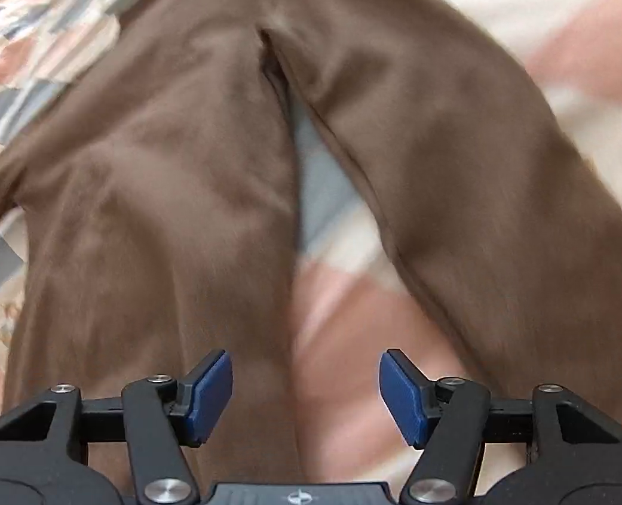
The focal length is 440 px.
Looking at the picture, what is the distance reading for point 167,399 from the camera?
97mm

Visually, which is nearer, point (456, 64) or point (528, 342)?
point (528, 342)

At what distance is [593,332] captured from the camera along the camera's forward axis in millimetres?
163

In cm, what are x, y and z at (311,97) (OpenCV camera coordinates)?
(0.1, -10.1, 27.9)

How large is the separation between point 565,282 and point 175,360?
0.218m

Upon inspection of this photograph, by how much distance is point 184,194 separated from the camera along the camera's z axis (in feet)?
0.988

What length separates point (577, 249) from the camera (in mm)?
176

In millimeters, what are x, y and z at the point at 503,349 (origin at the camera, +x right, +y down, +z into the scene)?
(84, 42, 179)

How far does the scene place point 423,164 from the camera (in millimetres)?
221

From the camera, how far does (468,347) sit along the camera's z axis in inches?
7.41

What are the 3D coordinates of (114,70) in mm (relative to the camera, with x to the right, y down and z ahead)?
(-229, -216, 460)

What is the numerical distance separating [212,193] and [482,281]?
179mm

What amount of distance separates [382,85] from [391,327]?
0.466 ft

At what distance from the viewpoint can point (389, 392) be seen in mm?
121

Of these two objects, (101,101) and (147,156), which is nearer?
(147,156)

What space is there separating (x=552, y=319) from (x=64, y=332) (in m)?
0.349

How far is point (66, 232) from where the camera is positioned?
1.242 feet

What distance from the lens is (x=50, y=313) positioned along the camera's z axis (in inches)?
13.90

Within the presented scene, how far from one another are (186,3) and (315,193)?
0.320 meters

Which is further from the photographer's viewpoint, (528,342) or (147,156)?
(147,156)

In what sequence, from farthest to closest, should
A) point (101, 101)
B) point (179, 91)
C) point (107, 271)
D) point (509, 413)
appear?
point (101, 101) > point (179, 91) > point (107, 271) > point (509, 413)

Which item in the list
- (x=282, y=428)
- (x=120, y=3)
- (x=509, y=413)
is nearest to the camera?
(x=509, y=413)

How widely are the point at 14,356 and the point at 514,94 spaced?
479 millimetres
